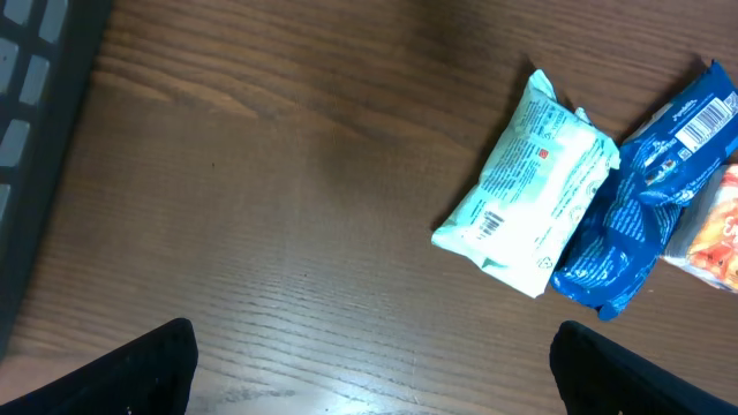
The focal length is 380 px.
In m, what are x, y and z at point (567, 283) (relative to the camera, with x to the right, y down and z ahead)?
(0.134, 0.051, 0.256)

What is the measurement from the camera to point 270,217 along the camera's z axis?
10.23 inches

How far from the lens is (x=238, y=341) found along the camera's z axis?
0.848 feet

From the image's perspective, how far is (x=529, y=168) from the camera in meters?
0.234

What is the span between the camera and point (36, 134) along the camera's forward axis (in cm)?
21.5

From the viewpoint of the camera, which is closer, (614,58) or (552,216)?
(552,216)

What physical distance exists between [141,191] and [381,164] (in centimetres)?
16.7

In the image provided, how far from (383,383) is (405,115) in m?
0.189

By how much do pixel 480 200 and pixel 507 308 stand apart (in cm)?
8.5

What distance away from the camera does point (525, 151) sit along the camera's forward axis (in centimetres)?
23.5

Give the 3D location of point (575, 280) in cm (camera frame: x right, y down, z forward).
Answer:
(13.7, 4.8, 25.1)

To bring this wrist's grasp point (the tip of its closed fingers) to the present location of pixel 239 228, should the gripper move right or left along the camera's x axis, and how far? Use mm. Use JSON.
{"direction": "left", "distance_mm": 91}

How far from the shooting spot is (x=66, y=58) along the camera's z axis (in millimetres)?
221

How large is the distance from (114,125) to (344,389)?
0.242 meters

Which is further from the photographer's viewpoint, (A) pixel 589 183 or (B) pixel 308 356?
(B) pixel 308 356

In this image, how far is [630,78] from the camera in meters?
0.271

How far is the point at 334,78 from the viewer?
262 millimetres

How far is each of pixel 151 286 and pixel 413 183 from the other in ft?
0.638

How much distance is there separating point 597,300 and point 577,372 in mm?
206

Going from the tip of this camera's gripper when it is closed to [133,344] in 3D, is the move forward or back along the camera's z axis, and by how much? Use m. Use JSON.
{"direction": "back", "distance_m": 0.017}

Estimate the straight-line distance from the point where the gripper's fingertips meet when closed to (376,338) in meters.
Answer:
0.177

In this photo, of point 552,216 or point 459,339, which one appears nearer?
point 552,216

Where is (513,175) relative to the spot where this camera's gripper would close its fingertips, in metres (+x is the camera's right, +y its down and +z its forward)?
(0.090, -0.055, 0.141)

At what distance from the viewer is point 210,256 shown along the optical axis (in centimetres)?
25.8

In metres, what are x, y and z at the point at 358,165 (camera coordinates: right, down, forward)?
(-0.010, -0.030, 0.263)
